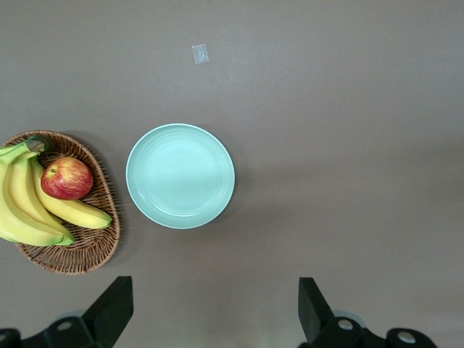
What's the fingertip-to-target distance if the target is the mint-green plate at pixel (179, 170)?
38.6 centimeters
How do I reposition the tool tip sideways and up or down so it's aimed at the red-yellow apple?
left 26.3 centimeters, up 3.5 centimeters
Estimate depth: the red-yellow apple.
46.0 centimeters
